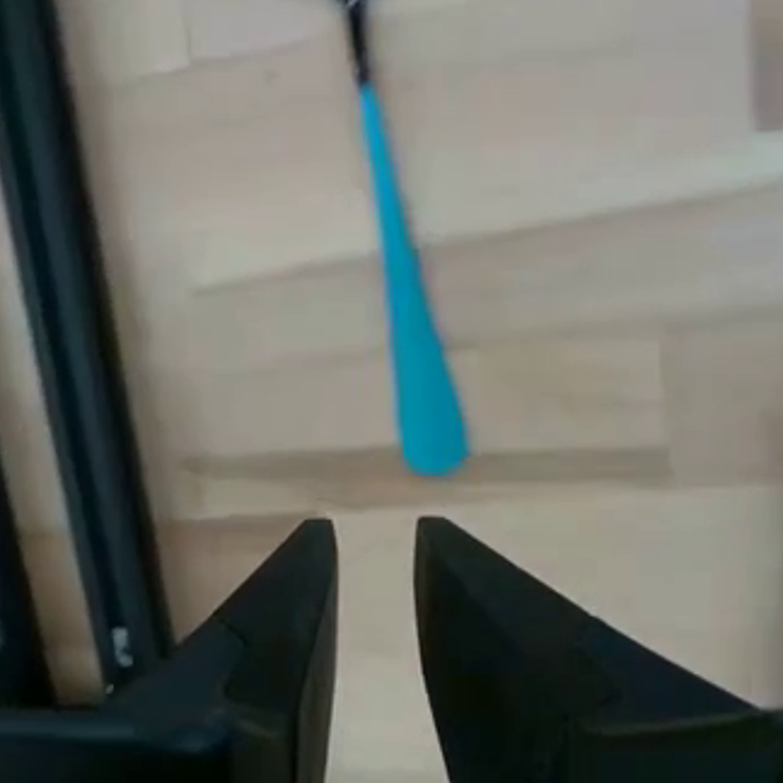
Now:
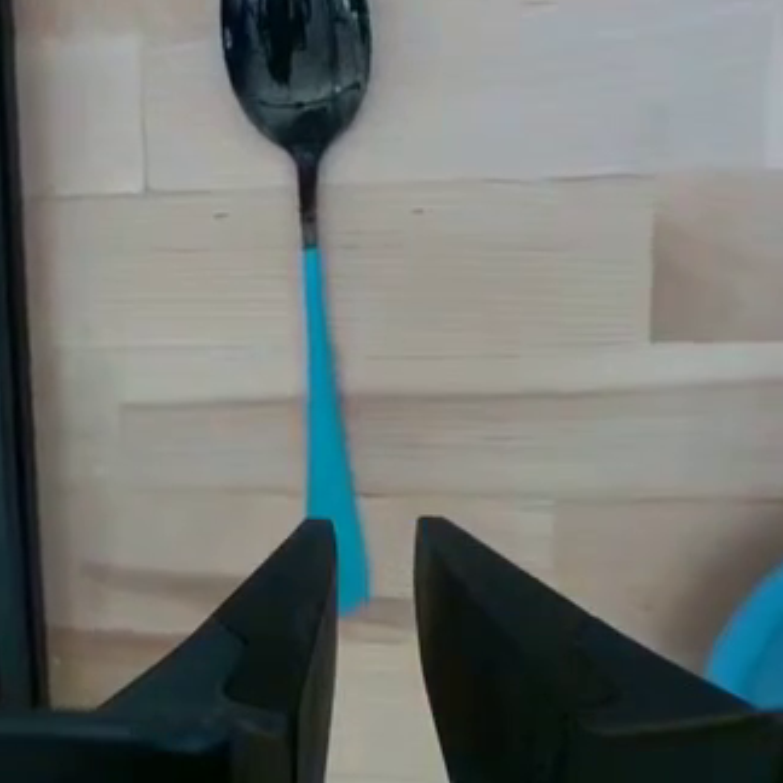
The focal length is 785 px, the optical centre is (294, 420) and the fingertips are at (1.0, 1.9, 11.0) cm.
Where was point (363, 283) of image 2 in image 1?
[428, 121]
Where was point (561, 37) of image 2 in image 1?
out of view
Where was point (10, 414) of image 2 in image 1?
[91, 318]
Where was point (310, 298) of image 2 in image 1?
[372, 148]
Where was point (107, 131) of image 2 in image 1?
[148, 9]
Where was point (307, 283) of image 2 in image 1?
[368, 133]
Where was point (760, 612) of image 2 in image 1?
out of view
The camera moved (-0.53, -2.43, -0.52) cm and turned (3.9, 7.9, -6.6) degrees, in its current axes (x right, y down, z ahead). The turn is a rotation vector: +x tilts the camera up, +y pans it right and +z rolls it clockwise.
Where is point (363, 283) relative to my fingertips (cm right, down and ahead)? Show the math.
Same point in image 1: (428, 121)
Lens distortion: small
With the camera's turn undone = (428, 121) rotated by (-3.9, -7.9, 6.6) degrees = (346, 195)
Parallax in y = 195 - 283 = -88 px
Pixels from centre = 195 - 420 = -225 px
Depth = (focal length * move down - pixels from centre * move ahead) / parallax = (785 * (-2.43) - (-225) * (-0.52)) / (-88) = (-1907.55 - 117) / (-88) = -2024.55 / (-88) = 23.0 cm
Right of the camera = (x - centre x) * depth / focal length = (363 - 294) * 23.0 / 785 = 2.0 cm
Down from the camera = (y - centre y) * depth / focal length = (283 - 420) * 23.0 / 785 = -4.0 cm
From the fingertips = (right, down, depth) - fingertips = (2.0, -4.0, 23.0) - (1.0, 1.9, 11.0) = (1.0, -5.9, 12.0) cm
Between the fingers? no
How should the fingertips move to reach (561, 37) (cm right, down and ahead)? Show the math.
Same point in image 1: out of view, so can't triangulate
Depth ≈ 21.6 cm
Right of the camera ≈ 7.4 cm
Down from the camera ≈ -10.7 cm
From the fingertips = (right, down, depth) - fingertips = (7.4, -10.7, 21.6) - (1.0, 1.9, 11.0) = (6.4, -12.6, 10.6) cm
Between the fingers? no
